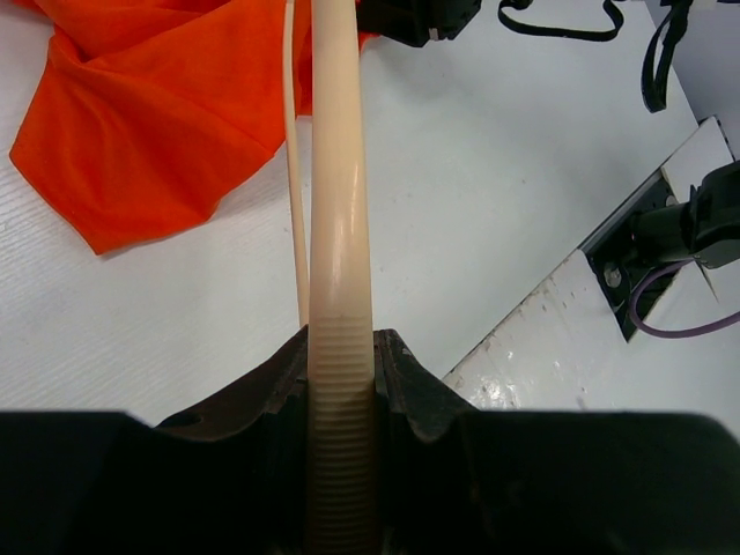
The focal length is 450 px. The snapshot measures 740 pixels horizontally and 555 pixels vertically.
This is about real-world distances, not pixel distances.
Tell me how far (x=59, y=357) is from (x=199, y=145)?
14.8 cm

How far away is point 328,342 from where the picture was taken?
98 mm

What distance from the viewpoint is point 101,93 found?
264 mm

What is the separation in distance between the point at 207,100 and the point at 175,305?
0.425ft

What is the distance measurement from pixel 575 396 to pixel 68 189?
1.521 ft

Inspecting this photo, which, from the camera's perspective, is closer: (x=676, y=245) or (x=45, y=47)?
(x=45, y=47)

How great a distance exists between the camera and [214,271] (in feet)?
0.993

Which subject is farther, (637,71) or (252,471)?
(637,71)

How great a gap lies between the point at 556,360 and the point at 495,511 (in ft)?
1.512

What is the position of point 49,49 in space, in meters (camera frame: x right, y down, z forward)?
(-0.184, -0.137, 0.260)

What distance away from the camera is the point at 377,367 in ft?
0.340

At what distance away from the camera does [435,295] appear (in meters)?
0.386

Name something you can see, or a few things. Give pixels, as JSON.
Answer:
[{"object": "pale cream thick-armed hanger", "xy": [340, 174]}]

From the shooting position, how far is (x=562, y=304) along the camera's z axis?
0.460 metres

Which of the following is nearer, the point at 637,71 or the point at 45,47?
the point at 45,47

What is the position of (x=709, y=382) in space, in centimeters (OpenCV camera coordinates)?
(44.6, 12.7, 57.9)

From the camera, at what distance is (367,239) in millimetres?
106

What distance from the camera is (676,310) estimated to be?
1.844ft
